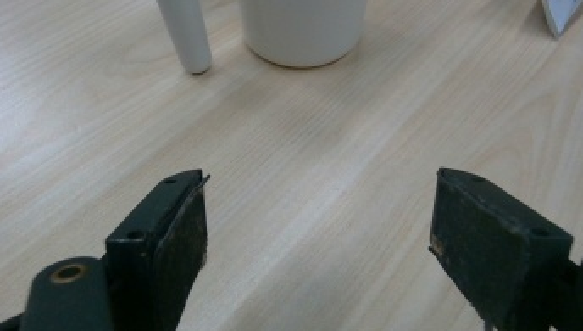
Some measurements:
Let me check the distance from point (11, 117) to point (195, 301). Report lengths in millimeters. 146 millimeters
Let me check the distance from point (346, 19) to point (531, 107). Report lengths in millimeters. 104 millimeters
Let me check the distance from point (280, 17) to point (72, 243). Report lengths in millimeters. 138 millimeters
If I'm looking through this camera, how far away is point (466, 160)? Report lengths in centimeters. 16.8 centimeters
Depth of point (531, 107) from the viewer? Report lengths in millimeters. 186 millimeters
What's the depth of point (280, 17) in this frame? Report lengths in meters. 0.182 meters
